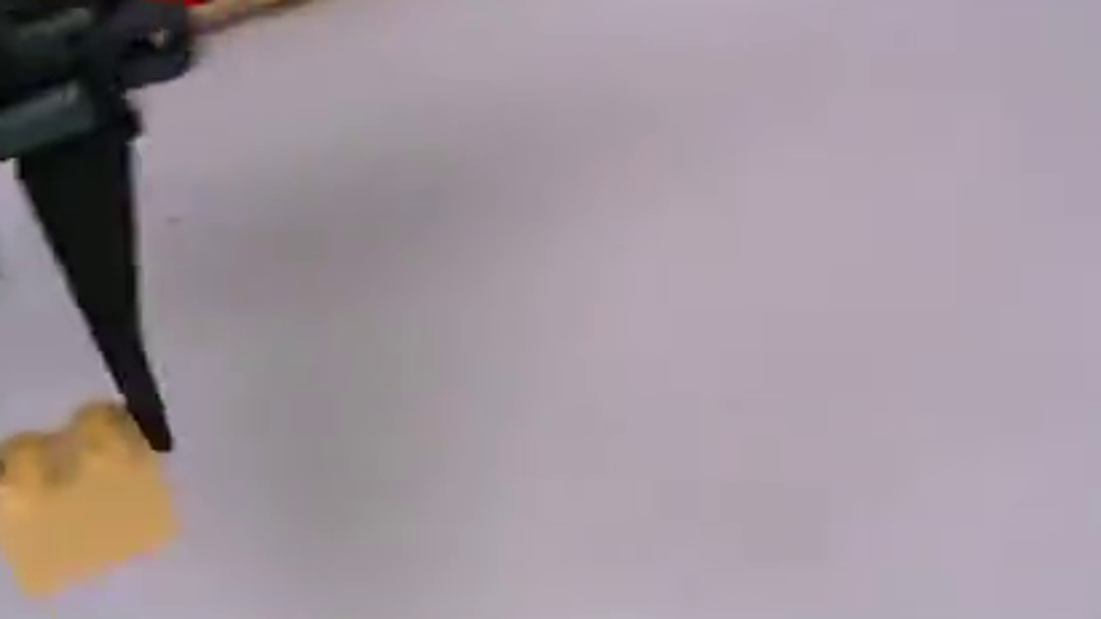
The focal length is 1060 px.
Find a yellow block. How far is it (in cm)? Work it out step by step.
Location: (84, 499)
Edge pixels: (46, 430), (108, 569)
Size in the image = sqrt((108 - 46)^2 + (569 - 430)^2) = 152 px
Actual size ≈ 3.2 cm
Distance = focal length * actual size / size in the image = 1060 * 3.2 / 152 = 22.3 cm
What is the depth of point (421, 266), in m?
0.40
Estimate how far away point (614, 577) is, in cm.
32.8
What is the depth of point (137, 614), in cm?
34.6
